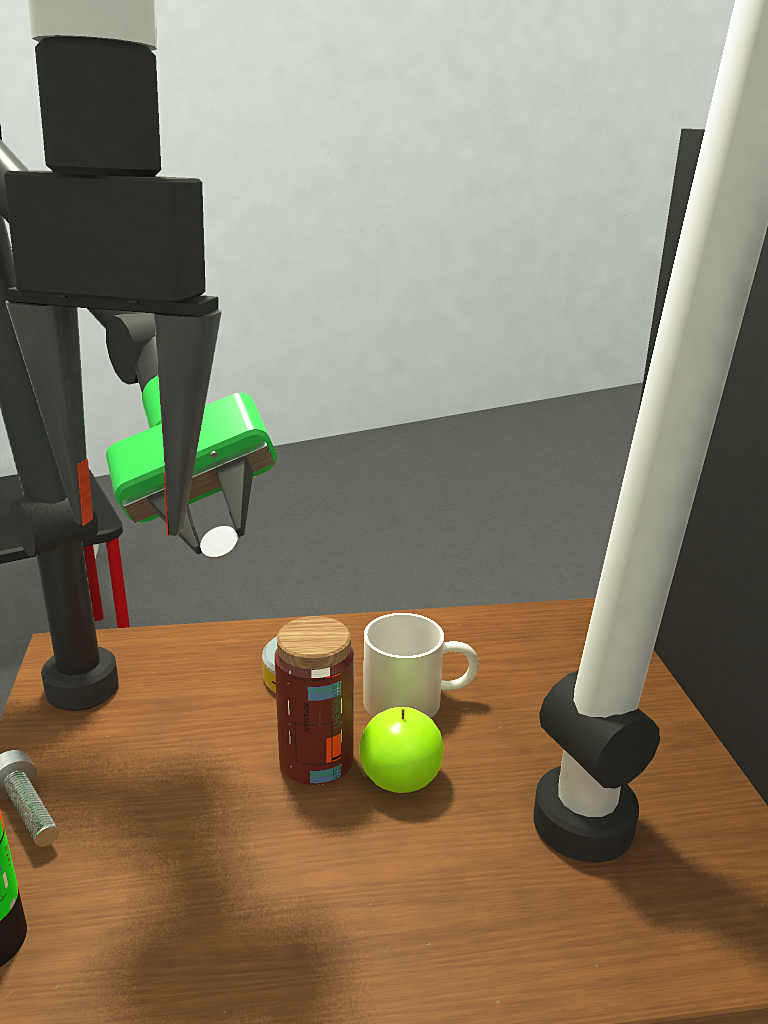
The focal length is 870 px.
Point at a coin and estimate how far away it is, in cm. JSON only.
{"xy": [219, 542], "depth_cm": 56.0}
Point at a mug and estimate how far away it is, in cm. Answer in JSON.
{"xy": [409, 672], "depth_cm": 83.0}
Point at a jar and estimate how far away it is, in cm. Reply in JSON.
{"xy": [315, 699], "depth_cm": 73.4}
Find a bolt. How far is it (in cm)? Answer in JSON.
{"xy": [25, 796], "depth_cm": 72.7}
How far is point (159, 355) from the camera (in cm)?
39.2
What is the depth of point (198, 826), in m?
0.737
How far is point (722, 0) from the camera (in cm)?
384.3
